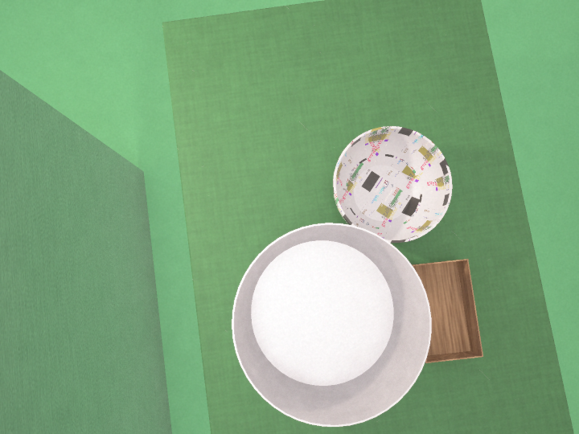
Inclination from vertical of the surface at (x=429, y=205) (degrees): 31°
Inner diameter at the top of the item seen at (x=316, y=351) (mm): 228 millimetres
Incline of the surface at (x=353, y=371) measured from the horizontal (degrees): 0°
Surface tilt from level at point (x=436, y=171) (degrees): 73°
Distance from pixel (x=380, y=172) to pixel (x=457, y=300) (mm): 224 millimetres
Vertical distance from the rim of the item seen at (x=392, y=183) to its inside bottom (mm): 72 millimetres
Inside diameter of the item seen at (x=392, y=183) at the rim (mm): 157 millimetres
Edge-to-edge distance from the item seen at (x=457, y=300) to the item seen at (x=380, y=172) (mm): 38 millimetres
